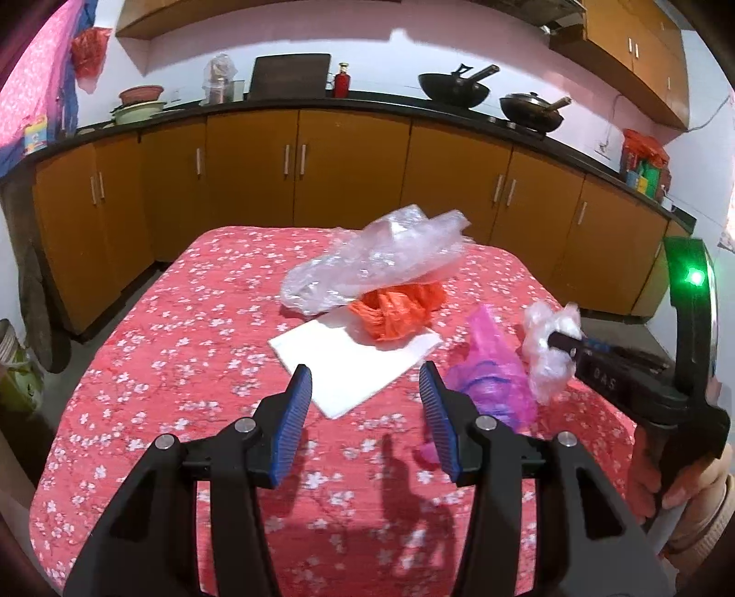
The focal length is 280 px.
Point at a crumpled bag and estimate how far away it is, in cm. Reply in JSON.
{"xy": [394, 307], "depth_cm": 21.7}
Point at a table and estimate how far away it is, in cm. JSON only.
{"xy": [138, 413], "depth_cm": 14.4}
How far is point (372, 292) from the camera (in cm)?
22.8
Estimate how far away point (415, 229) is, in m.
0.210
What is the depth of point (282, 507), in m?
0.122
